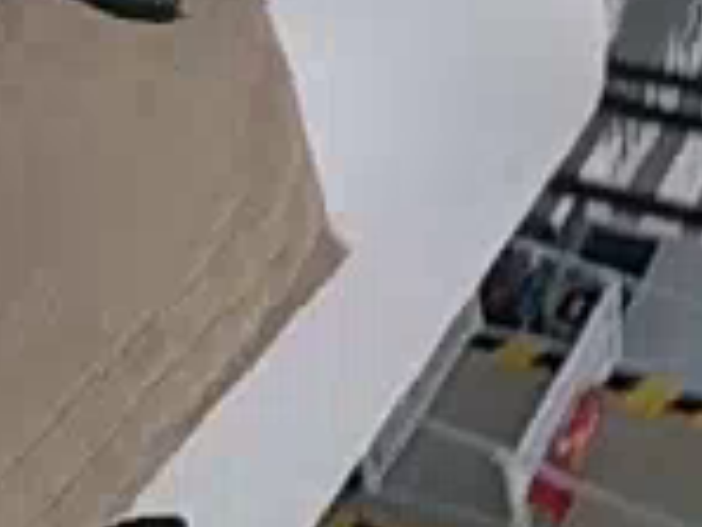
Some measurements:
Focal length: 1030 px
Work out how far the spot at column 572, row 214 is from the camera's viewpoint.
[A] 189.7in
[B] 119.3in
B
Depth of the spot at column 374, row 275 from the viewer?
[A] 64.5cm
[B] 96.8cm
A
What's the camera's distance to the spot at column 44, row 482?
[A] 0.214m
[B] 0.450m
B
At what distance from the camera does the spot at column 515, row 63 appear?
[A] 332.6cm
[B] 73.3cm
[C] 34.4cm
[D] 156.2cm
B
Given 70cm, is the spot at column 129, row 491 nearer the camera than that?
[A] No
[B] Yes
B
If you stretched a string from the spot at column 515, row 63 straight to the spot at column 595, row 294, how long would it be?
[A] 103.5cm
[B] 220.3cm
B
